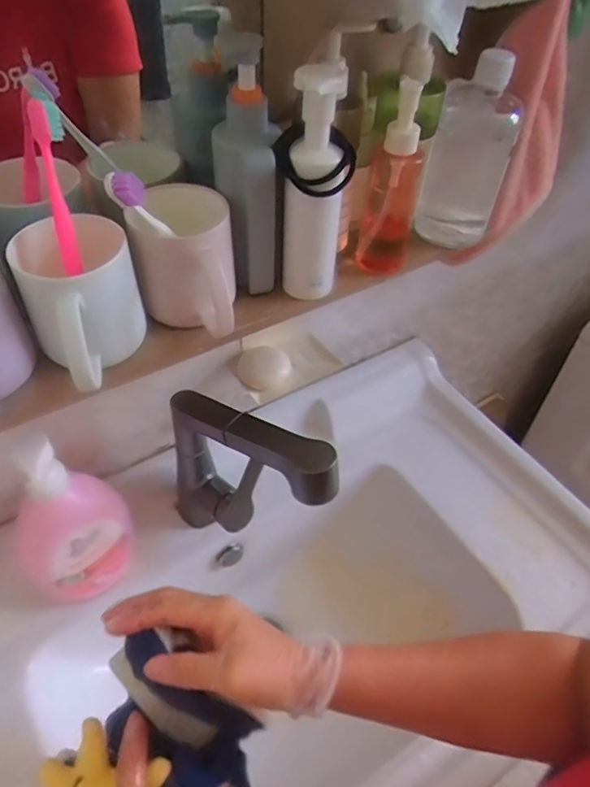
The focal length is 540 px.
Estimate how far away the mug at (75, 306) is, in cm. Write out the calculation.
Edge pixels: (36, 222), (100, 388)
Actual size ≈ 12.9 cm
Size in the image = √((100 − 36)² + (388 − 222)²) = 178 px
Depth = focal length × actual size / size in the image = 540 × 12.9 / 178 = 39.1 cm
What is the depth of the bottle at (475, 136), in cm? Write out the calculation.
Edge pixels: (499, 48), (446, 249)
Actual size ≈ 19.6 cm
Size in the image = √((499 − 446)² + (249 − 48)²) = 208 px
Depth = focal length × actual size / size in the image = 540 × 19.6 / 208 = 50.9 cm
